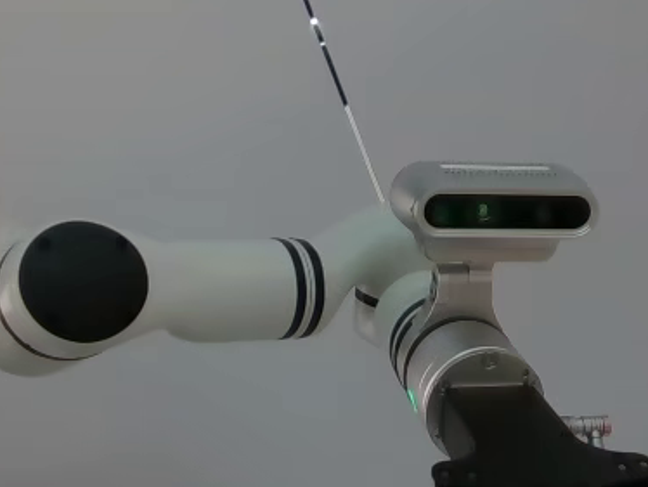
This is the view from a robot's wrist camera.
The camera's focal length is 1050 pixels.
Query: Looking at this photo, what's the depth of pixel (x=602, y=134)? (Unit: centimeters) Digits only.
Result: 91.5
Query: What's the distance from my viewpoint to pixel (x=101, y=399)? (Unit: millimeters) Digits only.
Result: 909
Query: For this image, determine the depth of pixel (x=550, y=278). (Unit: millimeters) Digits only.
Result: 924
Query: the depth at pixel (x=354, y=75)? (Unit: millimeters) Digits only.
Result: 914
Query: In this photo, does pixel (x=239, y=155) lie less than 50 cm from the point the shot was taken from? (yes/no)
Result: no
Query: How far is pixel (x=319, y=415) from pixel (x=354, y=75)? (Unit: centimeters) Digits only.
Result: 29.8
